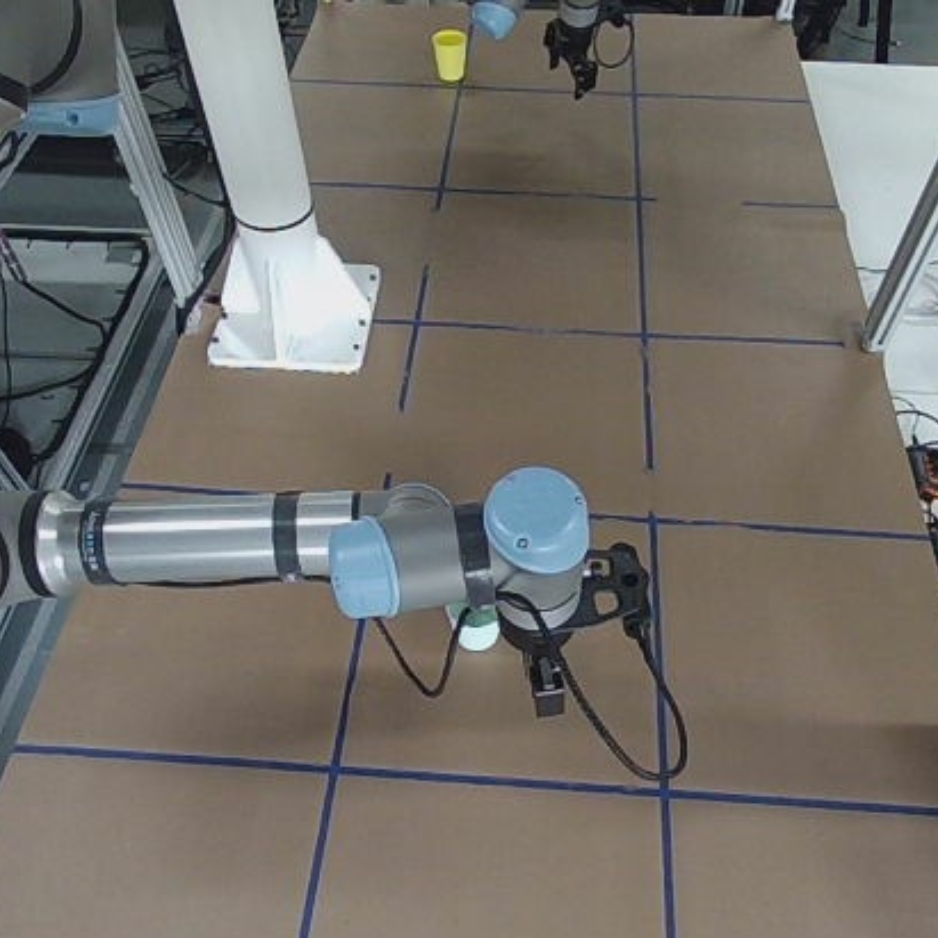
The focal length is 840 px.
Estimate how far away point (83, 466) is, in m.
2.282
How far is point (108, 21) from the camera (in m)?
0.668
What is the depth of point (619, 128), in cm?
186.1
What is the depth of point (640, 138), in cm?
183.8
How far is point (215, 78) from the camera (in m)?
1.087
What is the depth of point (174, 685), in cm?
108.8
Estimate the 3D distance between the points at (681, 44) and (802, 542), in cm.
148.7
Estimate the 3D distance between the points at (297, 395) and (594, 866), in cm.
85.9
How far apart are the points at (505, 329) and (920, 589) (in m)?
0.781
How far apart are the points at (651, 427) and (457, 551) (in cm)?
80.6
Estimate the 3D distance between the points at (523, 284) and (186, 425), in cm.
65.1
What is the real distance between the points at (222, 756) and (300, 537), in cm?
43.8
